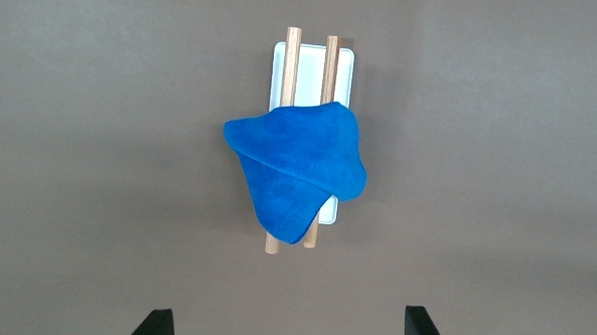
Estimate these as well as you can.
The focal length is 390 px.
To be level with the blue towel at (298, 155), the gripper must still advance 24.0 cm.
